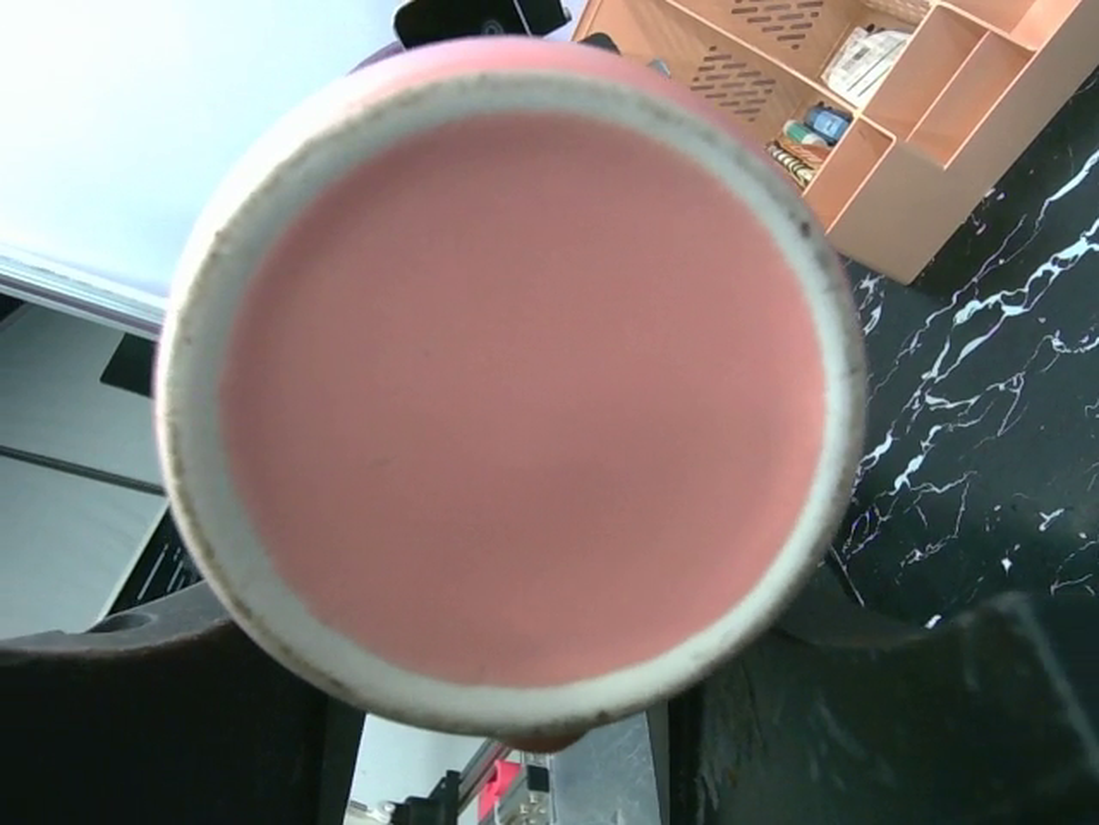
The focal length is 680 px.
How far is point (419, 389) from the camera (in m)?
0.062
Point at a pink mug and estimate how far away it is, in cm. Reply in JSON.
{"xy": [509, 373], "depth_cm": 6.2}
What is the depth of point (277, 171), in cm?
5.2
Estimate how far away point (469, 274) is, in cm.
5.9
